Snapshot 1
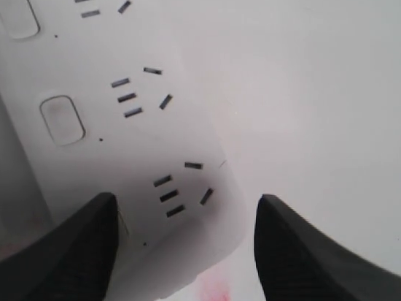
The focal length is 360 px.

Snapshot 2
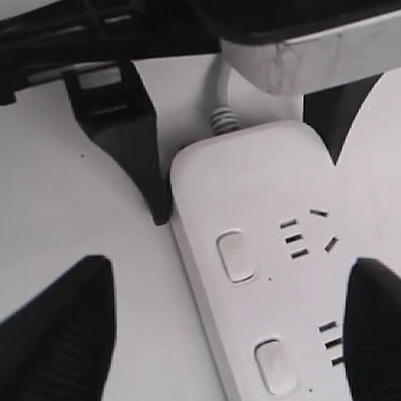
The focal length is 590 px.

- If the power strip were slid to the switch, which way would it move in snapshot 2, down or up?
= down
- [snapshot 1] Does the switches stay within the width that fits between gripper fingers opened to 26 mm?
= yes
